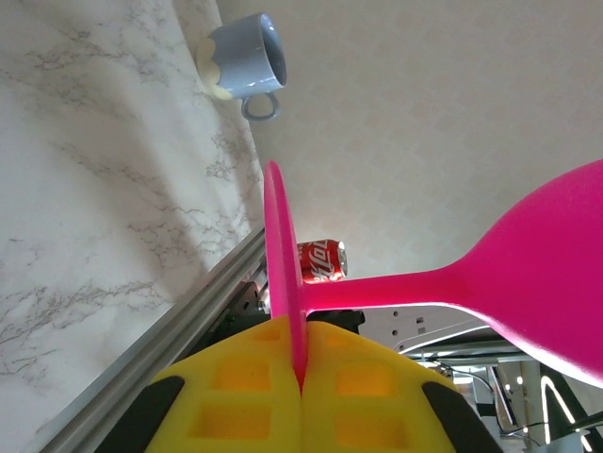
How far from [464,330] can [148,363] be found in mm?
305

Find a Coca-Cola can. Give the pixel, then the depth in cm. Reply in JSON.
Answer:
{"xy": [320, 260], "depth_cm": 53.2}

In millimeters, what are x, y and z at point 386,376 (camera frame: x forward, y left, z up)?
(67, -16, -28)

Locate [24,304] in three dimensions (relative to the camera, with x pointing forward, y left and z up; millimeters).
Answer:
(214, 161, -46)

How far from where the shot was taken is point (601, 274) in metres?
0.088

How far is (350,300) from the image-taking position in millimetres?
119

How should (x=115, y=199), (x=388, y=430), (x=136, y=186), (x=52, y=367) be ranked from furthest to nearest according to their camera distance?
(x=136, y=186)
(x=115, y=199)
(x=52, y=367)
(x=388, y=430)

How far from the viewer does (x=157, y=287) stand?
1.069ft

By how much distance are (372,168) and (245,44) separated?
0.299 metres

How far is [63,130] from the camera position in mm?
259

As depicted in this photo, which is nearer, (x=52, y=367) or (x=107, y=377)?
(x=52, y=367)

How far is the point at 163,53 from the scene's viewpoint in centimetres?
39.3

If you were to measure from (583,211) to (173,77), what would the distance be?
0.409 metres

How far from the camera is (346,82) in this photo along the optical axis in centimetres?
59.6

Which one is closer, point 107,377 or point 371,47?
point 107,377

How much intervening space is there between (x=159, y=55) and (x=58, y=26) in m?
0.126

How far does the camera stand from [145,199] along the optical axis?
1.078 ft

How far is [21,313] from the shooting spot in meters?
0.211
